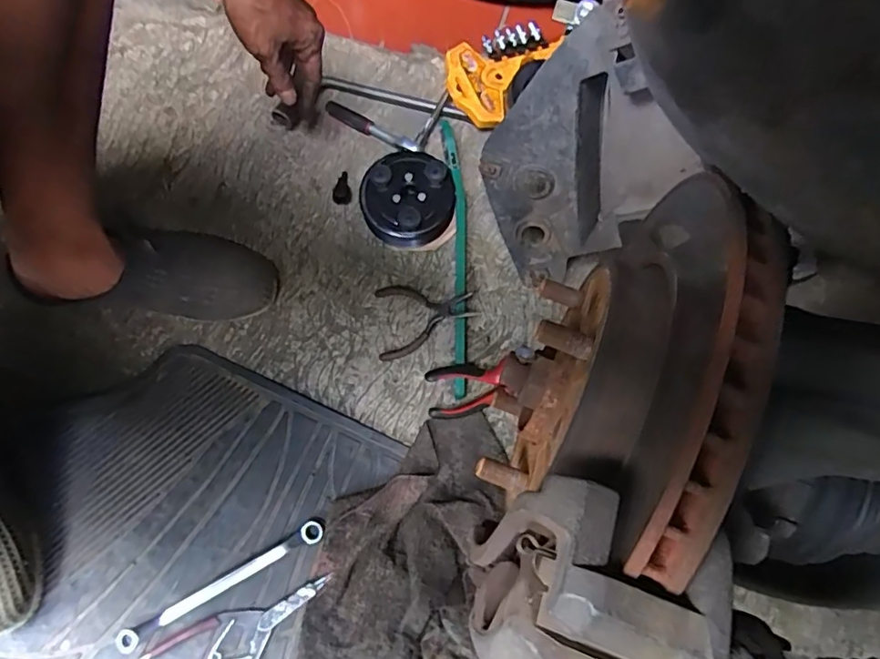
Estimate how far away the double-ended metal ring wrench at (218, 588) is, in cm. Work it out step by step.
Opposite edges: (116, 647), (325, 523)
Real size across the view ≈ 24.3 cm
Apparent size = sqrt((325 - 116)^2 + (647 - 523)^2) = 243 px
Focal length ≈ 550 px
Depth = focal length * real size / apparent size = 550 * 24.3 / 243 = 55.0 cm
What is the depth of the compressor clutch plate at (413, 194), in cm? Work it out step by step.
Opposite edges: (407, 150), (407, 249)
Real size across the view ≈ 11.8 cm
Apparent size = 249 - 150 = 99 px
Depth = focal length * real size / apparent size = 550 * 11.8 / 99 = 65.6 cm
